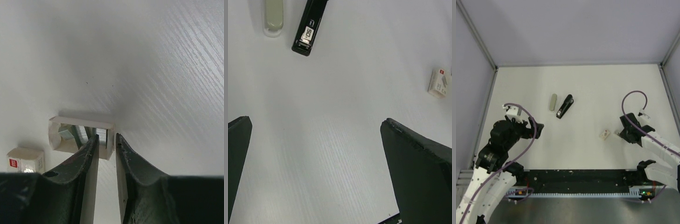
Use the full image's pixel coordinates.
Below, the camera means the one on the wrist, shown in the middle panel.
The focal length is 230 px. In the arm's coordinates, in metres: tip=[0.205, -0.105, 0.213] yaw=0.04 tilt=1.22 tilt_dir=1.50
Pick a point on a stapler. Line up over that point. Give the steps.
Stapler: pixel (311, 19)
Where the gripper would land: (276, 151)
Offset right in the image: about 0.037 m
Offset up in the image: about 0.200 m
Image right, in the arm's axes = (cos(yaw), sin(yaw)) = (cos(0.04), sin(0.04)) = (0.999, 0.040)
Image up, in the arm's axes = (-sin(yaw), cos(yaw)) = (-0.040, 0.999)
Move = offset right * image right + offset up * image up = 0.037 * (0.999, 0.040) + 0.200 * (-0.040, 0.999) = (0.029, 0.201) m
Goal = tip + move = (0.205, -0.105) + (0.029, 0.201) = (0.234, 0.096) m
Length of the move = sqrt(0.029^2 + 0.201^2) = 0.203 m
Lined up before moving (within 0.02 m)? 0.203 >= 0.02, so no
